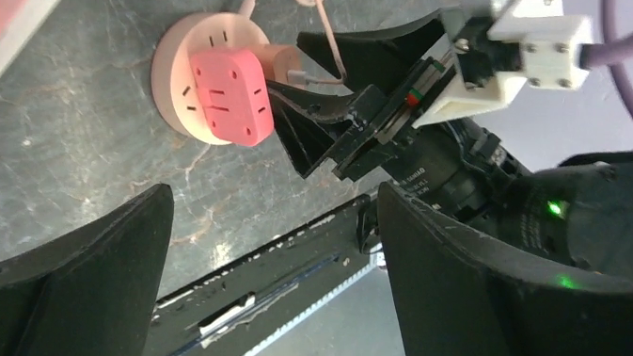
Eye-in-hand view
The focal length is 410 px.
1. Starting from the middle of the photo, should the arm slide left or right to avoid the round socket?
right
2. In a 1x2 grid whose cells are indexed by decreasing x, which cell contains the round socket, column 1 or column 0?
column 1
